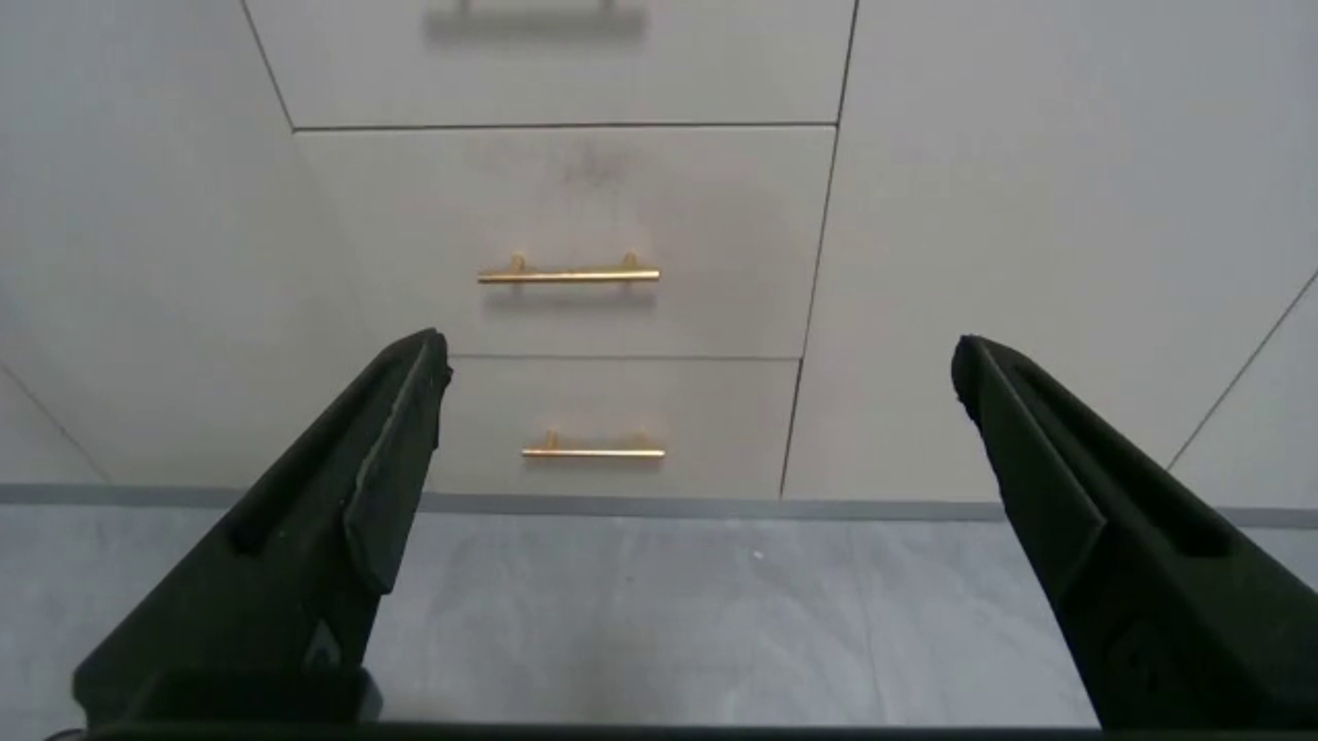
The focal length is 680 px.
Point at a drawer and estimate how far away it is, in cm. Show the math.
Location: (400, 62)
Edges: (270, 63), (843, 63)
Size in pixels = 843 - 270 = 573 px
Physical size ≈ 39.9 cm
Distance = focal length * physical size / size in pixels = 680 * 39.9 / 573 = 47.4 cm
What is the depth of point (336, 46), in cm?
46.2
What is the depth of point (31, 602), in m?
0.781
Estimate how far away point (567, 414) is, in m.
0.717
